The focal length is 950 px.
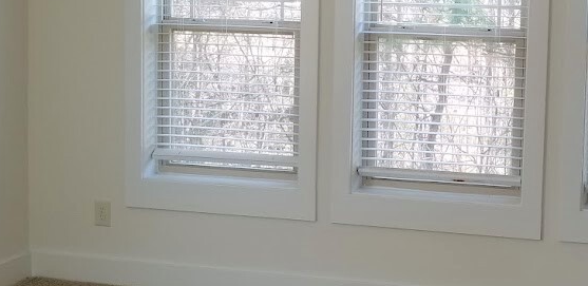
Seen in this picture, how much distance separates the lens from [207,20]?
166 inches

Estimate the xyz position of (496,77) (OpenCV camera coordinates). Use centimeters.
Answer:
(83, -27, 382)

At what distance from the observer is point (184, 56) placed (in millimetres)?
4302

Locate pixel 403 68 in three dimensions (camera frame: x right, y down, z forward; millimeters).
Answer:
(462, -316, 3958)

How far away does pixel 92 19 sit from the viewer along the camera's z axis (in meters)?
4.36

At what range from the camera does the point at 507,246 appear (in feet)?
12.6

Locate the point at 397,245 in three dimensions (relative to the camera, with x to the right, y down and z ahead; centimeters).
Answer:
(44, 44, 401)

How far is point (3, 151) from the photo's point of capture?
4405 mm

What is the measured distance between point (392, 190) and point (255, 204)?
604 mm

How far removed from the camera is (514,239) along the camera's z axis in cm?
382

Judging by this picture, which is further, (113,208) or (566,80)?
(113,208)

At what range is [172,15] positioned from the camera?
431 centimetres

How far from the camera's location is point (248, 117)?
423 cm

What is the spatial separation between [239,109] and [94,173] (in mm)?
753

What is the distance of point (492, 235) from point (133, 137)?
5.42 feet

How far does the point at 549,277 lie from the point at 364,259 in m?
0.79

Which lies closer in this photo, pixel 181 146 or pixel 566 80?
pixel 566 80

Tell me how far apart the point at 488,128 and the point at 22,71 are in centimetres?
212

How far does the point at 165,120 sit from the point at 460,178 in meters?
1.37

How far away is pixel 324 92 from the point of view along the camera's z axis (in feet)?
13.2
